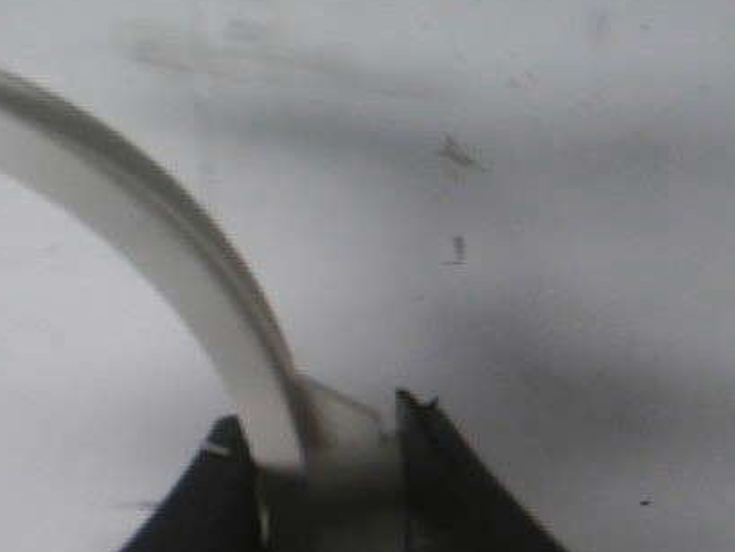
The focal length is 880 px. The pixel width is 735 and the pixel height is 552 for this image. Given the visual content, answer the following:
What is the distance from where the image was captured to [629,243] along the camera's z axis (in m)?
0.244

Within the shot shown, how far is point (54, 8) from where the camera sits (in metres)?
0.221

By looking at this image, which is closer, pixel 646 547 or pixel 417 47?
pixel 417 47

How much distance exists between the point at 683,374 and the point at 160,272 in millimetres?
190

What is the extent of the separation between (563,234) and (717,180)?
44 millimetres

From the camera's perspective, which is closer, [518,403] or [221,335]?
[221,335]

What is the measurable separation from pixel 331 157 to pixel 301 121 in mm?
12

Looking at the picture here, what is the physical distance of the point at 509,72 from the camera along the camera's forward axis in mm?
236

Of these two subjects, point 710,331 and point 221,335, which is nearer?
point 221,335

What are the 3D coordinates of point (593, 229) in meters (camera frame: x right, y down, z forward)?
(0.061, -0.013, 0.243)

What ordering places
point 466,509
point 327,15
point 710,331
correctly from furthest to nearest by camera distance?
1. point 710,331
2. point 327,15
3. point 466,509

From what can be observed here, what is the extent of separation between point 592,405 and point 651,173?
0.065 metres

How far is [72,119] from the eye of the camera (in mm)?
101

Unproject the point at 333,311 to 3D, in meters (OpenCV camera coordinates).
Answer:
(-0.009, 0.010, 0.237)

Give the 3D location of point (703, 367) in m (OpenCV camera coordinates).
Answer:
(0.092, 0.025, 0.251)

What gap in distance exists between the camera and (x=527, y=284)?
24.2 cm

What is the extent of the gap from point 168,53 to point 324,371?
0.094m

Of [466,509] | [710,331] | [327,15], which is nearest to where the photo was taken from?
[466,509]

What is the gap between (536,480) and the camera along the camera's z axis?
0.249m

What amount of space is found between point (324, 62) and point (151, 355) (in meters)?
0.090

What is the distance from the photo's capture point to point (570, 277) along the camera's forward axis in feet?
0.799

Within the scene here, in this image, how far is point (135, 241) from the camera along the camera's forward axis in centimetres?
9.5

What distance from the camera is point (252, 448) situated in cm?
10.3
